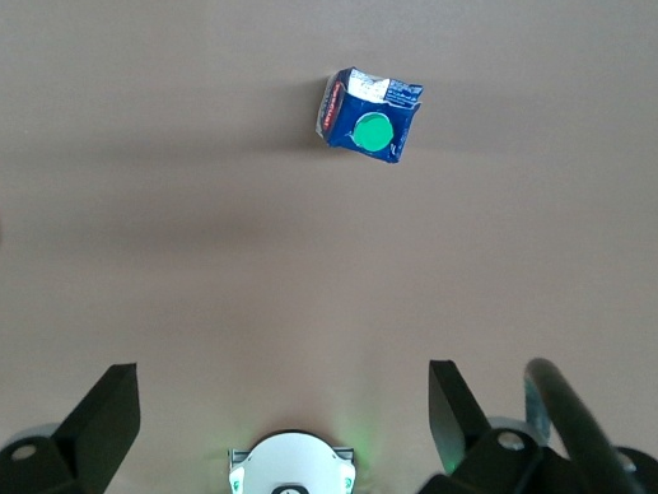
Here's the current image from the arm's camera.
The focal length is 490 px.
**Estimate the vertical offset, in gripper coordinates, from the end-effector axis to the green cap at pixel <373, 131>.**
It's 79 millimetres up in the gripper's frame.

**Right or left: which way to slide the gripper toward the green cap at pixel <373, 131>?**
Should be right.

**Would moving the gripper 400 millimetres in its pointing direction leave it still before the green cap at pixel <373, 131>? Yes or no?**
no

